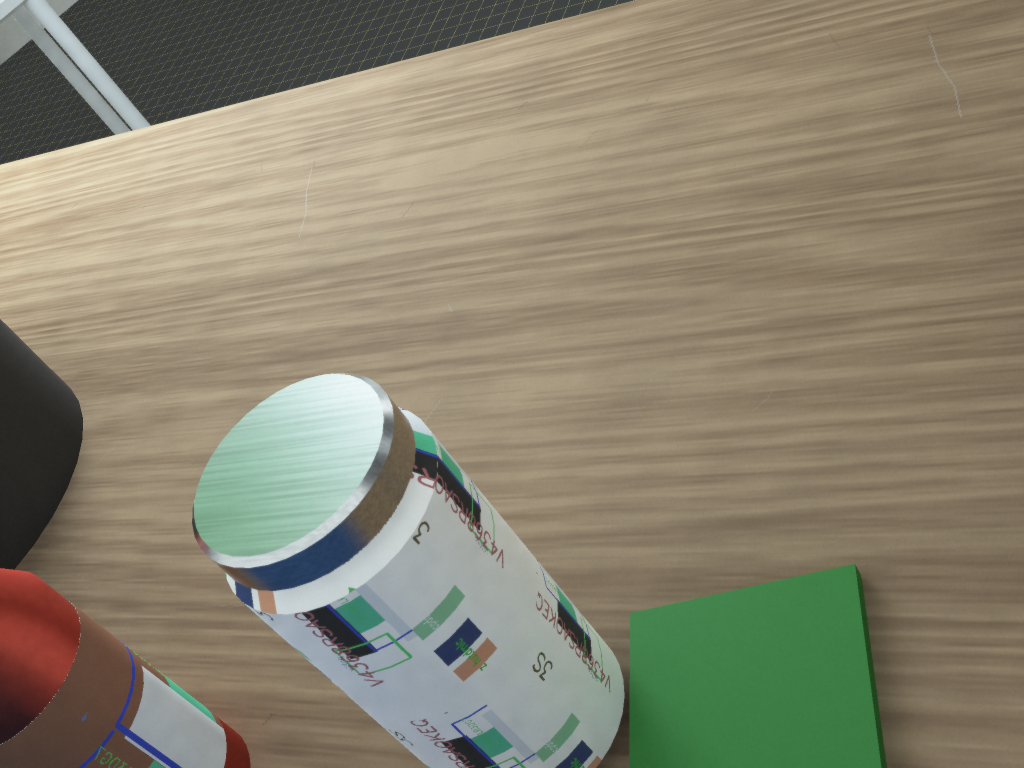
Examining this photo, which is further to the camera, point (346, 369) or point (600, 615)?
point (346, 369)

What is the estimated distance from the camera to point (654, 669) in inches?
16.93

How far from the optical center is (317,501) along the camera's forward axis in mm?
337

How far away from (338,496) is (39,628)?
14.3cm

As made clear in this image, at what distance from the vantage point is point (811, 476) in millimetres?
459

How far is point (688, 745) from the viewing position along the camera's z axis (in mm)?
407

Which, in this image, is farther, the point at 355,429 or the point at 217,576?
the point at 217,576

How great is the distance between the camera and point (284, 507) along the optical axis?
34.1 cm

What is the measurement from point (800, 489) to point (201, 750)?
228mm

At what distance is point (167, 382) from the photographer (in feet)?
2.272

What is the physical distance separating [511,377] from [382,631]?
22.8 centimetres

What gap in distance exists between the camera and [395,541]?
1.120 feet

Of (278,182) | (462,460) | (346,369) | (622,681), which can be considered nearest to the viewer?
(622,681)

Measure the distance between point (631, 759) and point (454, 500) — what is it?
4.46 inches

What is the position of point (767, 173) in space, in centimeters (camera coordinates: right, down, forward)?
(10.9, -9.0, 57.3)

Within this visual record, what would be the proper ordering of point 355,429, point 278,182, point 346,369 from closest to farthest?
1. point 355,429
2. point 346,369
3. point 278,182

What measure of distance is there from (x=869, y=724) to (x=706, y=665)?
5.7cm

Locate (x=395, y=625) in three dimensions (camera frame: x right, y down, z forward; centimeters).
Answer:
(-3.1, 6.3, 35.1)

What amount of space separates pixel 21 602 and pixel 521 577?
0.530 feet

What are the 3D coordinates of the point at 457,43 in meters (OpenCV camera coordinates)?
(-0.092, -0.572, 2.255)

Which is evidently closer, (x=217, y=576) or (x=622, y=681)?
(x=622, y=681)

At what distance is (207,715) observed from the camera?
0.486 metres

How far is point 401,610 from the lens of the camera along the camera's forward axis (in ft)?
1.146
